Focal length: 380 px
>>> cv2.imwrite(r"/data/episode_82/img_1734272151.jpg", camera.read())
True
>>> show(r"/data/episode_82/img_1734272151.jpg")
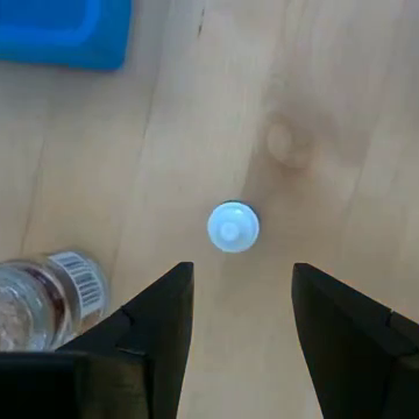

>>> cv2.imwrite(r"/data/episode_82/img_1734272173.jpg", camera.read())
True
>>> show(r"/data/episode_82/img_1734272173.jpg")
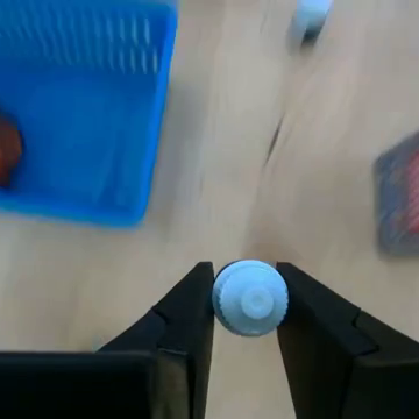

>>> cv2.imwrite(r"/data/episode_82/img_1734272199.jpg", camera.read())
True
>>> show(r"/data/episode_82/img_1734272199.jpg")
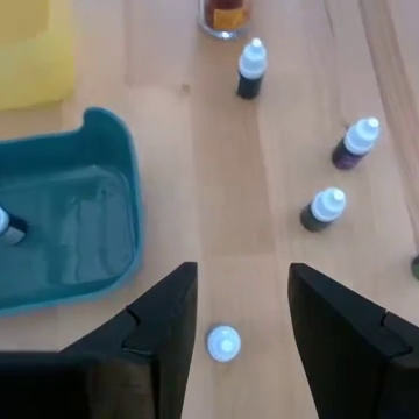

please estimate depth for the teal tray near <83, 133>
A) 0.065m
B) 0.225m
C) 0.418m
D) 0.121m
B
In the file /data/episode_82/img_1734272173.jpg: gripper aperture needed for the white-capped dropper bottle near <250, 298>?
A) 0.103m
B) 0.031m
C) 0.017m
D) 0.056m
C
